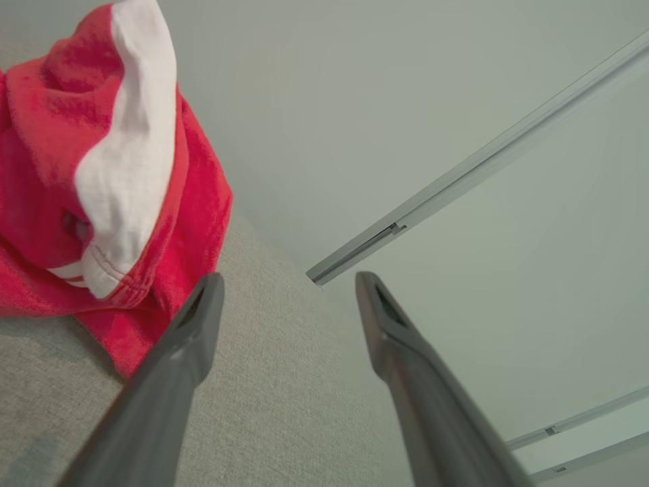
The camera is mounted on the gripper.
[request] what is distance of the garment at pixel x=34, y=176 to the camera
Measure in mm. Answer in a sentence.
[reply] It's 127 millimeters away.
[request] How far back from the lens is point x=232, y=333 in mm? Tell me briefly.
[reply] Close to 265 millimeters.
[request] Point x=26, y=72 — depth in mm? Answer in a sentence.
[reply] The camera is 157 millimeters from point x=26, y=72.
[request] Between point x=487, y=75 and point x=67, y=309, which is at greater depth? Answer in a sentence.
[reply] The more distant is point x=487, y=75.
[request] Let me know the depth of point x=426, y=145. Measure in mm. Tell me briefly.
[reply] Approximately 711 millimeters.
[request] Of point x=484, y=271 and point x=299, y=425, is the latter farther from the camera? Yes or no?
[reply] no
[request] I'm wondering how far the garment at pixel x=34, y=176 is from point x=484, y=271. Measure in mm. Answer in a sentence.
[reply] My estimate is 924 millimeters.
